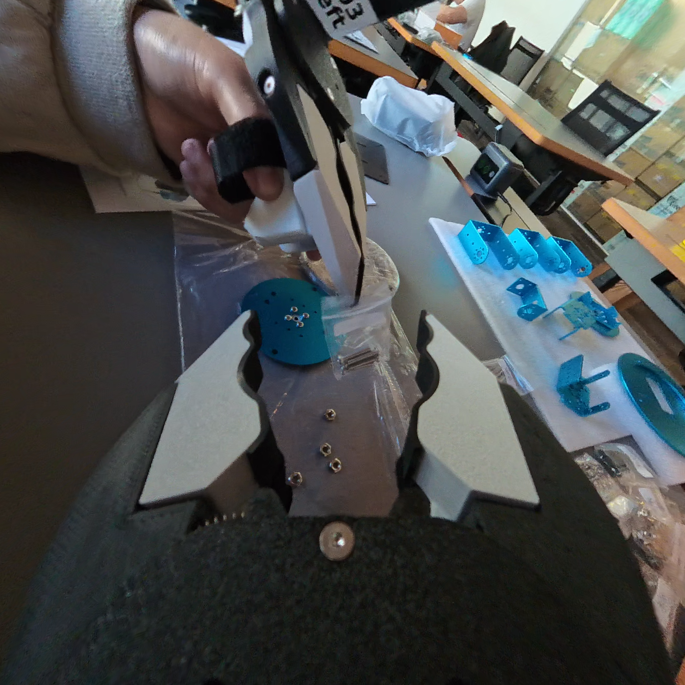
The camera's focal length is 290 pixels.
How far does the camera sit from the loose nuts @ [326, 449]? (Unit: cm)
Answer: 17.6 centimeters.
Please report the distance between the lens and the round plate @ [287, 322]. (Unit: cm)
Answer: 21.2 centimeters.
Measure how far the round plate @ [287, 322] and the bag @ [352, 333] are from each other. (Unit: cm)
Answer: 7.9 centimeters.
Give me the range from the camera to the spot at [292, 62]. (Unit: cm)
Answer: 13.4 centimeters.
